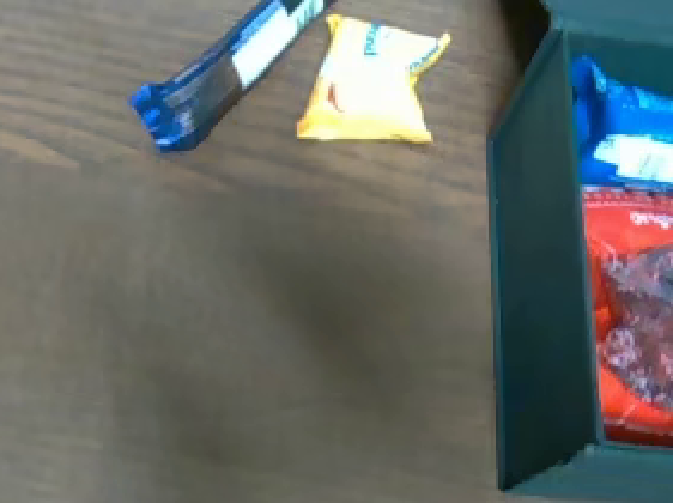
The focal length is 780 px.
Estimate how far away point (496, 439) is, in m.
0.34
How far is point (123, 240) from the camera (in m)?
0.36
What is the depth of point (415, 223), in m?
0.37
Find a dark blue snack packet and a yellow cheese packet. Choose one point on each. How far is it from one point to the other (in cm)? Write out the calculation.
Dark blue snack packet: at (178, 104), depth ≈ 35.5 cm
Yellow cheese packet: at (365, 108), depth ≈ 36.5 cm
Difference in the image plane ≈ 8.7 cm
Depth difference = 36.5 - 35.5 = 1.0 cm
Total distance = √(difference in the image plane² + depth difference²) = √(8.7² + 1.0²) = 8.8 cm
